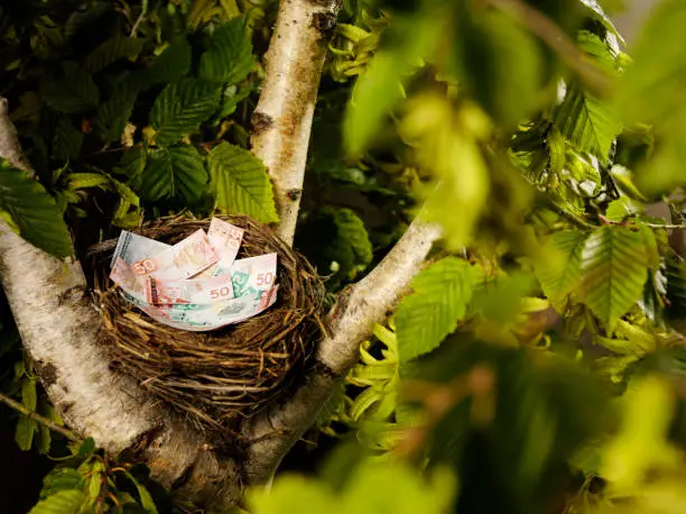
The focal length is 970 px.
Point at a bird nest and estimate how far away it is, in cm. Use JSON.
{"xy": [223, 352], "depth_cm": 91.3}
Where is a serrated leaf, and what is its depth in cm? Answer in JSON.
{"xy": [589, 108], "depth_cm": 72.2}
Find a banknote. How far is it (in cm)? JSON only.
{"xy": [210, 311], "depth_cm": 95.2}
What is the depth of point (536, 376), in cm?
47.4
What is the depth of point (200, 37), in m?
1.077
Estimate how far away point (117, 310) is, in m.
0.905
